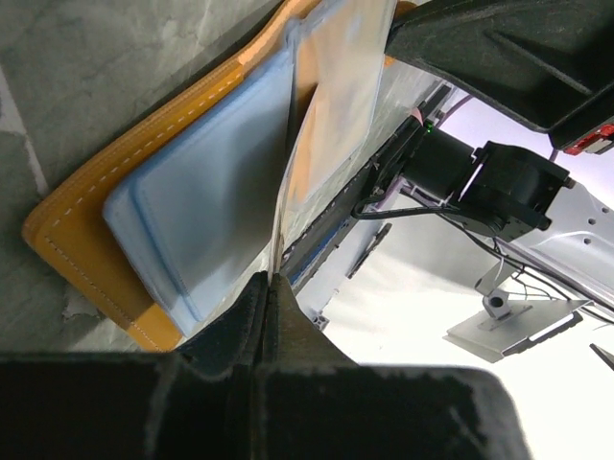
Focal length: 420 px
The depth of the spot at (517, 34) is 15.7 centimetres.
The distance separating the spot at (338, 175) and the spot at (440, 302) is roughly 106.5 centimetres.
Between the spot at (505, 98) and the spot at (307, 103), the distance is 9.6 centimetres.
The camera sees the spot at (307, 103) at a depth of 13.4 centimetres.
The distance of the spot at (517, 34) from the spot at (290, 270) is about 20.7 centimetres.
